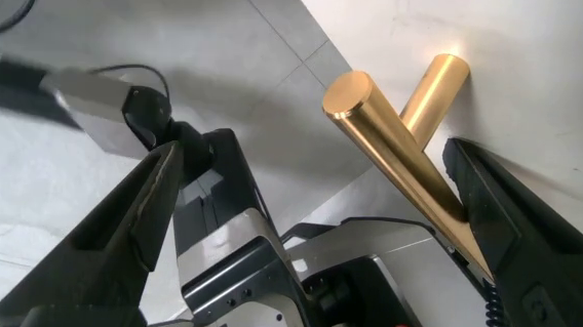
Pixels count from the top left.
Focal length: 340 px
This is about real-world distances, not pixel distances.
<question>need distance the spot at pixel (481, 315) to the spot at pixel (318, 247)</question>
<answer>31.0 cm</answer>
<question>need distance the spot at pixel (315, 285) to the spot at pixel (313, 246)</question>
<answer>8.6 cm</answer>
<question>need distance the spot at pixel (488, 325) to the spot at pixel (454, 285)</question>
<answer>6.5 cm</answer>
